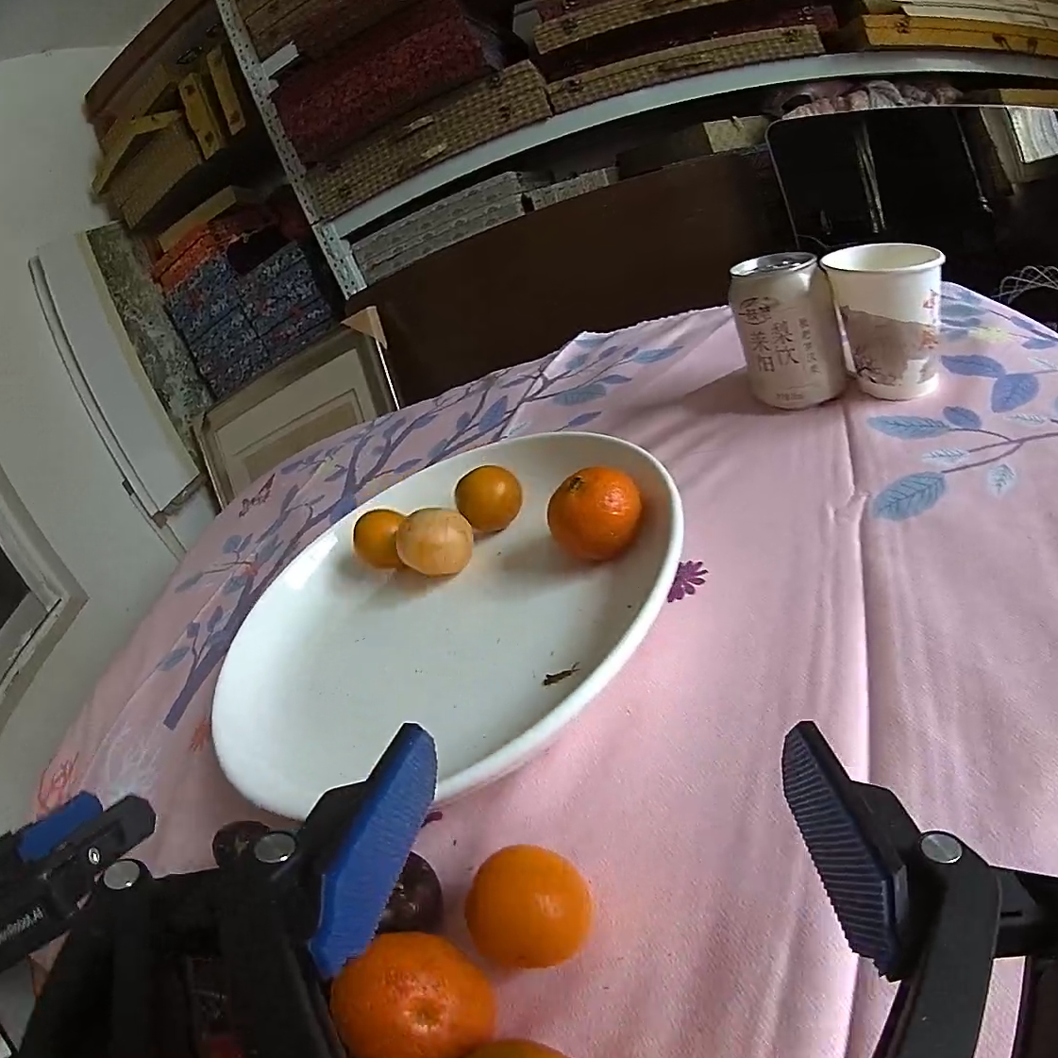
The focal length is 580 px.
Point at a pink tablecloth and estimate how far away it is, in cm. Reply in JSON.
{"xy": [986, 646], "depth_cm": 16.8}
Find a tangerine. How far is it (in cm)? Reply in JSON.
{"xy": [596, 512], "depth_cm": 25.3}
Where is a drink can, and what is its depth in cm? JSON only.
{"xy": [785, 330], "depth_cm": 30.2}
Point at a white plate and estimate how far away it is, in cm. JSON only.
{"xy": [297, 694], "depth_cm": 27.3}
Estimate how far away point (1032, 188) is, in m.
1.377
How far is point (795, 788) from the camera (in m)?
0.105
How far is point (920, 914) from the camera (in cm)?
6.2
